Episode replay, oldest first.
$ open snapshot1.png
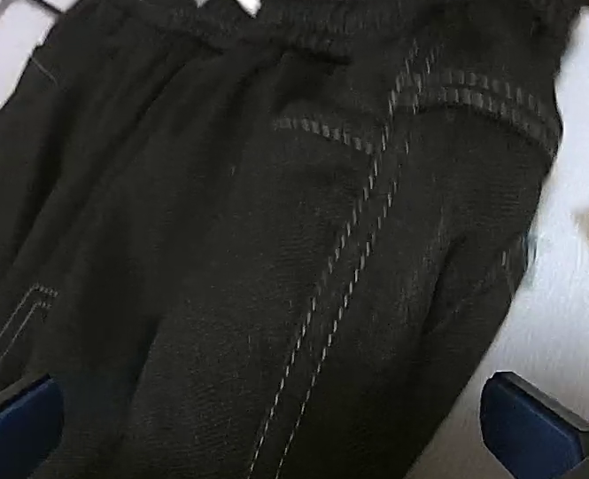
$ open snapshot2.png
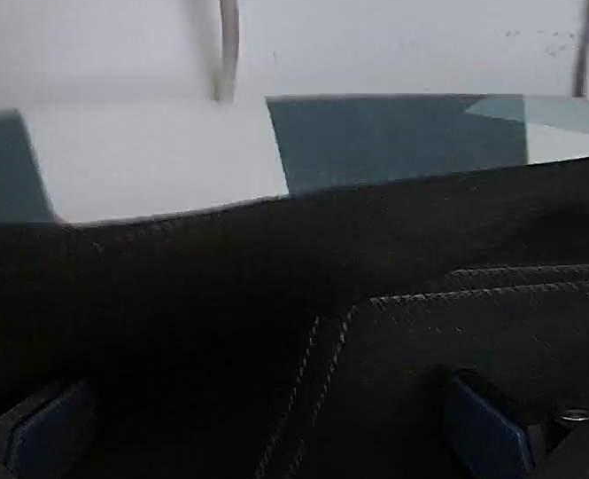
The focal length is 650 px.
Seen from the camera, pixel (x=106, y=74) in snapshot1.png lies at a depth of thirty-five centimetres.
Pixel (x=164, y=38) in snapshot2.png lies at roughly twenty-four centimetres from the camera.
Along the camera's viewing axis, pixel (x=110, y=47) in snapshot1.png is thirty-six centimetres out.
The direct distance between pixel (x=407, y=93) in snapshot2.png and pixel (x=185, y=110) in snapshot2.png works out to nine centimetres.
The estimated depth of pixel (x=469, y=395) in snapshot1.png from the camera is seventeen centimetres.
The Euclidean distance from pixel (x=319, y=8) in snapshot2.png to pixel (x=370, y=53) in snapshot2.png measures three centimetres.
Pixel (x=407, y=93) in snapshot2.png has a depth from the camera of twenty-seven centimetres.
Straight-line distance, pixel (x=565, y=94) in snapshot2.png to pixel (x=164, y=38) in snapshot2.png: eighteen centimetres.
